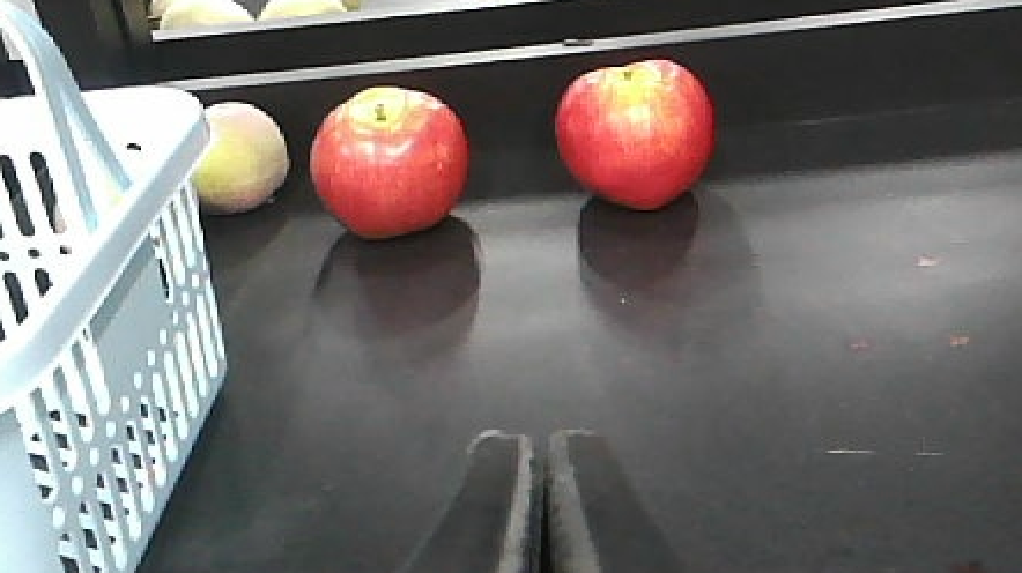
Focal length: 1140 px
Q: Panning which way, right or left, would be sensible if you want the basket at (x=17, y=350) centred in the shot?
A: Left.
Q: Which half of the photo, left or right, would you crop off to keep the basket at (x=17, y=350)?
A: Right.
